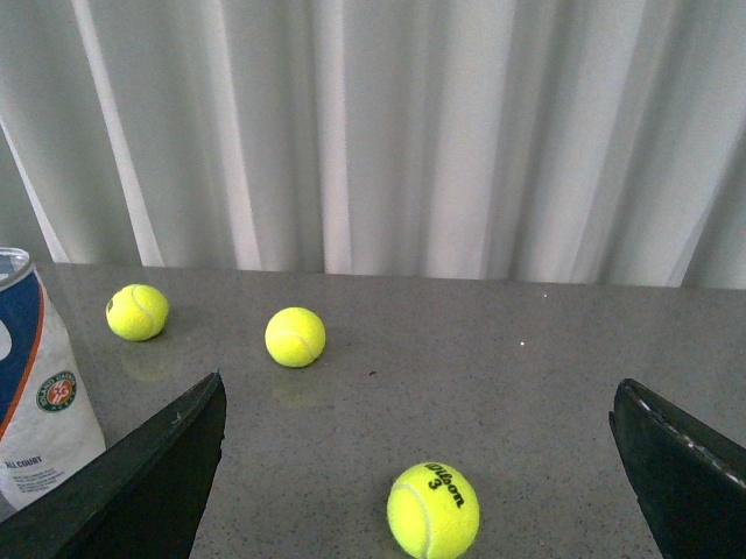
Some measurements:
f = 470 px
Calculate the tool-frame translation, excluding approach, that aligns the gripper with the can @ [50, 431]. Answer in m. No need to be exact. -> left: 0.23, down: 0.17
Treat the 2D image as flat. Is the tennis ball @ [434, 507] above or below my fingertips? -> Below
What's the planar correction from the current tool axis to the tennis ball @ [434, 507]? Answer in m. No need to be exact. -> right: 0.03, down: 0.22
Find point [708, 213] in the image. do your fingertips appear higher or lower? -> Lower
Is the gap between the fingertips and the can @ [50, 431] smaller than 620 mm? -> Yes
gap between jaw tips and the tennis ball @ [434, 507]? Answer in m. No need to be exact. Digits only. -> 0.25
